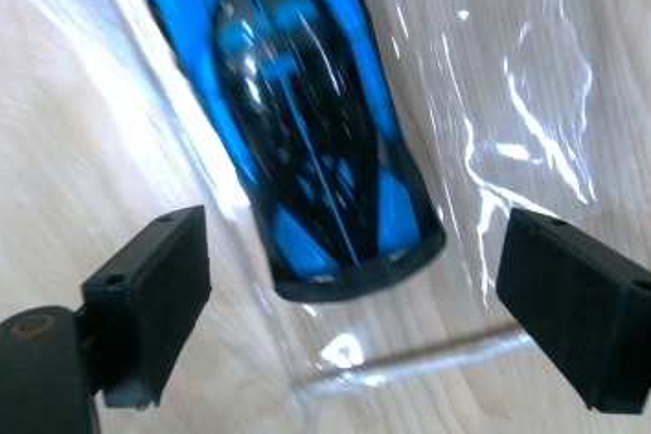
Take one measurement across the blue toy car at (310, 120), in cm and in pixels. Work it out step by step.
True size ≈ 6.1 cm
Opposite edges: (230, 156), (386, 87)
Size in pixels = √((386 − 230)² + (156 − 87)²) = 171 px
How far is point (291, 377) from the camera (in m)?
0.218
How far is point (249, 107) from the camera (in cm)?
13.6
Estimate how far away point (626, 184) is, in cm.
17.1
